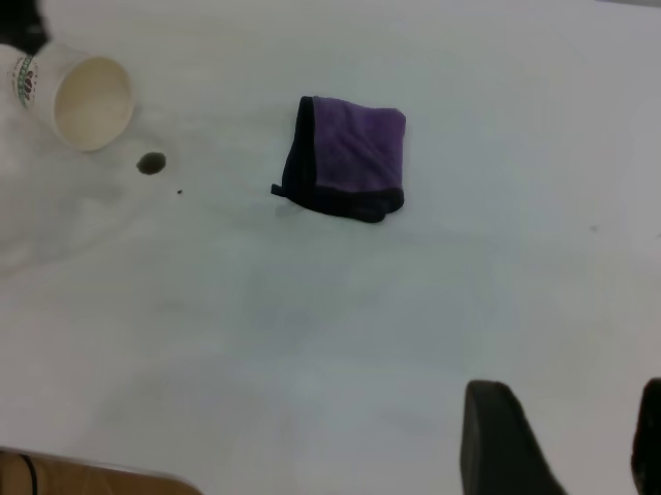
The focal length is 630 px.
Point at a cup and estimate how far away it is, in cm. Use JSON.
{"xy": [76, 92], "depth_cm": 57.7}
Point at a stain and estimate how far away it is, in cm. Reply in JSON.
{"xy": [152, 162], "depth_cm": 59.7}
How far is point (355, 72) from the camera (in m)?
0.660
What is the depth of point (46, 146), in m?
0.605
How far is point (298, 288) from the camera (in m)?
0.528
